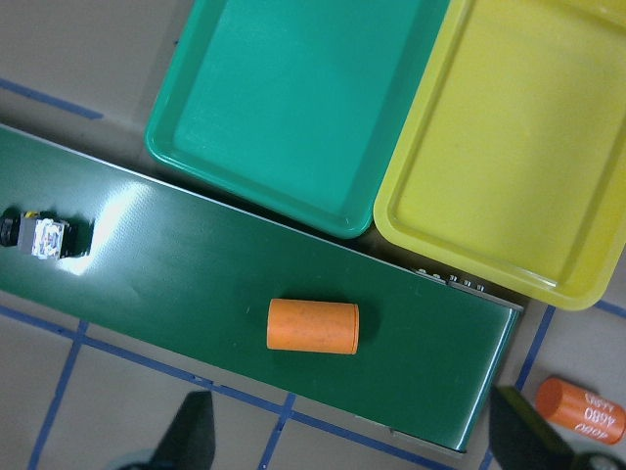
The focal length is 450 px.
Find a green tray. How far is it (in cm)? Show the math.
Location: (284, 103)
Opposite edges: (180, 42), (402, 122)
Apparent span = √((402 - 180)² + (122 - 42)²) = 236 px
True span ≈ 24.6 cm
Distance from the camera = focal length · true span / apparent span = 450 · 24.6 / 236 = 46.9 cm
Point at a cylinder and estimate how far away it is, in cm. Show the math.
Location: (300, 325)
Opposite edges: (268, 323), (358, 329)
Apparent span = √((358 - 268)² + (329 - 323)²) = 90 px
True span ≈ 8.3 cm
Distance from the camera = focal length · true span / apparent span = 450 · 8.3 / 90 = 41.5 cm
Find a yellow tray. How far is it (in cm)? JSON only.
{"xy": [503, 188], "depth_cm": 50.4}
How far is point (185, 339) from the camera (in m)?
0.438
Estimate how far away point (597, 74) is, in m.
0.497
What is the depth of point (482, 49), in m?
0.491
